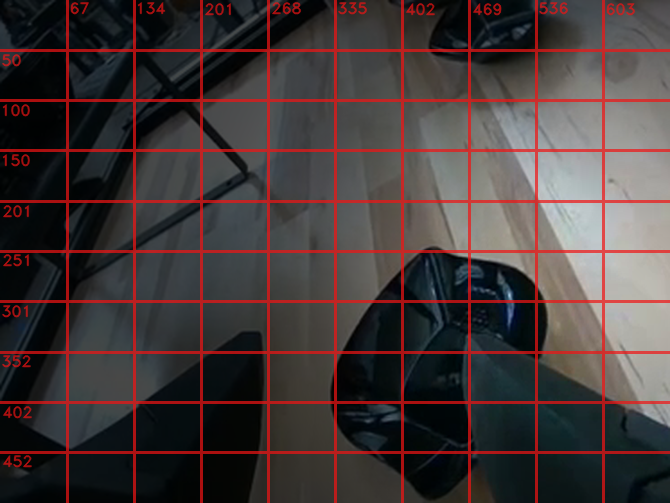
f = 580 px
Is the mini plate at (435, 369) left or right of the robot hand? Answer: Pretty sure it's right.
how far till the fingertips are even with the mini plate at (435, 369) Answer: 11.3 centimeters more.
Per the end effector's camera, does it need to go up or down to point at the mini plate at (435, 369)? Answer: In the picture, down.
